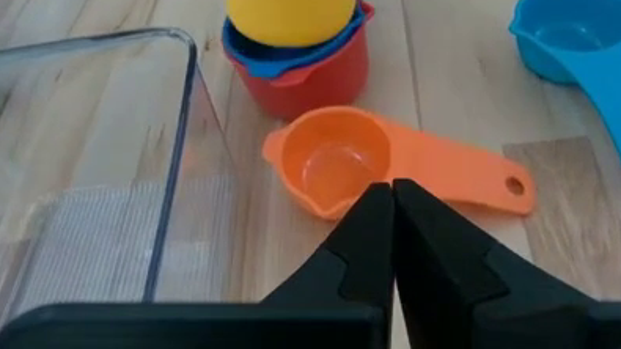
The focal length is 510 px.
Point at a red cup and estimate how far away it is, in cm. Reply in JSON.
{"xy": [324, 84], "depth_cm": 28.5}
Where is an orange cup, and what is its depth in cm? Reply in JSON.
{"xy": [341, 150], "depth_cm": 28.2}
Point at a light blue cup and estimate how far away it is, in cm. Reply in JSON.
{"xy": [576, 24], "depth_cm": 31.1}
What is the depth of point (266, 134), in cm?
31.1
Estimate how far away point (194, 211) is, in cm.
28.4
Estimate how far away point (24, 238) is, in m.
0.290
